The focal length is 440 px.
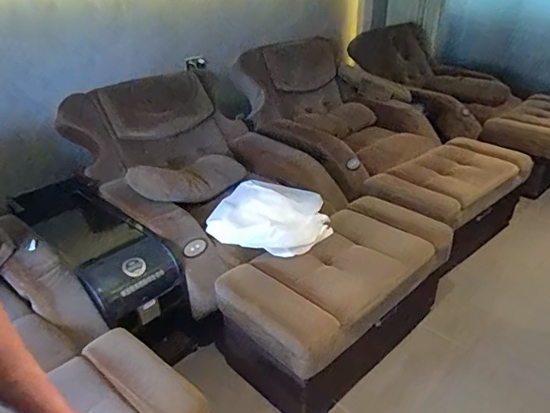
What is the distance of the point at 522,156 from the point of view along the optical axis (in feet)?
7.901

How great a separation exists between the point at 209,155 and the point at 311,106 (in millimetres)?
851

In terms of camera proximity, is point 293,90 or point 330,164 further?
point 293,90

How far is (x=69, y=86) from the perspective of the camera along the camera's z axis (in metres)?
2.337

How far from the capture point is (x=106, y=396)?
114.4 centimetres

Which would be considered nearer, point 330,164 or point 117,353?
point 117,353

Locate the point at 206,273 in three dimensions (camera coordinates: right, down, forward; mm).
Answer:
(-253, 248, 1612)

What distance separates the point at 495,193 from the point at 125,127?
1.877 meters

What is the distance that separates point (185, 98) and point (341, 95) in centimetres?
103.3

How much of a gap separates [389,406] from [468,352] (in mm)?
420

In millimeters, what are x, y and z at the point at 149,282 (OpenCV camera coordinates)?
(-449, 272, 1564)

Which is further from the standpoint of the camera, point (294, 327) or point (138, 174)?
point (138, 174)

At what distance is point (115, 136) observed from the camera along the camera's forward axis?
2.113 m

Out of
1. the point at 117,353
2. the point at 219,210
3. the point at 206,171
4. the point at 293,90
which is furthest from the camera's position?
the point at 293,90

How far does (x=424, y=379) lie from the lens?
1.769 meters

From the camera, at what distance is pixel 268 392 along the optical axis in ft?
5.393

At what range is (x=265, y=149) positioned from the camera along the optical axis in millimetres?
2291

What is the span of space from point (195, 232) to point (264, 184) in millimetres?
444

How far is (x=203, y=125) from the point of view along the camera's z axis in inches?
92.92

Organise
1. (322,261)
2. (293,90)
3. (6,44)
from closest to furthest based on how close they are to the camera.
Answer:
(322,261), (6,44), (293,90)

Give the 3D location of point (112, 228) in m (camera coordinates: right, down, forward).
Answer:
(-0.800, 0.110, 2.168)

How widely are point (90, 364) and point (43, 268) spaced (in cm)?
40.6

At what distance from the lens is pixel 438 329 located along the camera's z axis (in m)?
1.906
